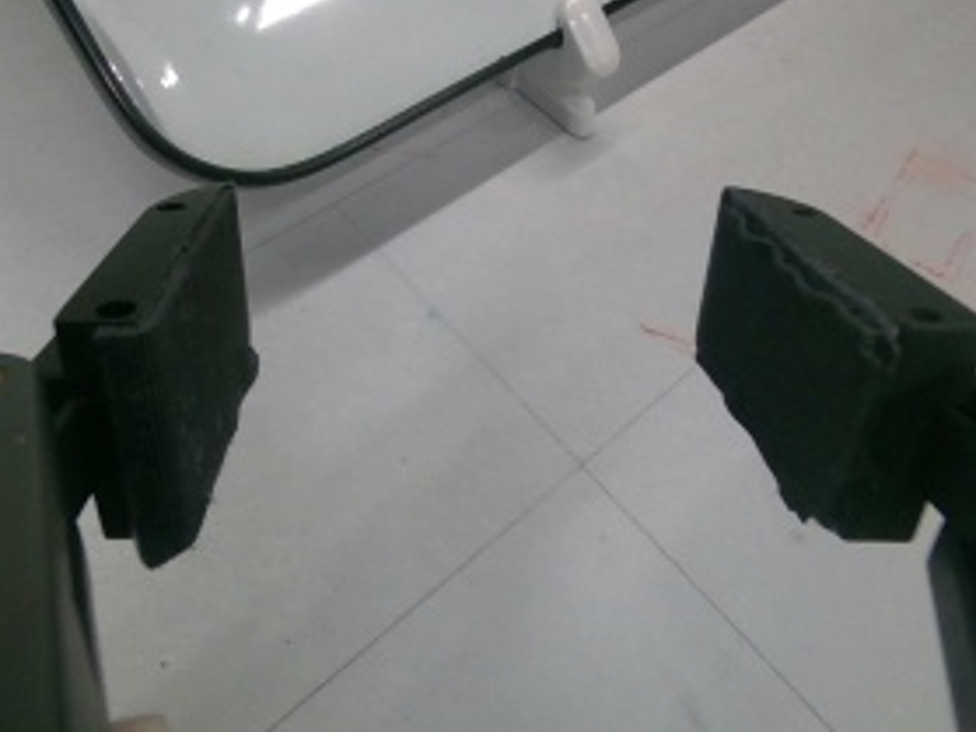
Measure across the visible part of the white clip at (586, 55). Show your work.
Real size ≈ 3.1 cm
Edges: (547, 113), (608, 24)
Apparent size = √((608 - 547)² + (113 - 24)²) = 108 px
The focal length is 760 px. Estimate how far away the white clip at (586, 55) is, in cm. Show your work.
Depth = focal length · real size / apparent size = 760 · 3.1 / 108 = 21.8 cm
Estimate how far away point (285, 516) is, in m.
0.157
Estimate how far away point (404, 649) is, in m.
0.144
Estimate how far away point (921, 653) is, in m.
0.151
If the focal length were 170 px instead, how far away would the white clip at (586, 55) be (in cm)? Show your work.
Depth = focal length · real size / apparent size = 170 · 3.1 / 108 = 4.9 cm
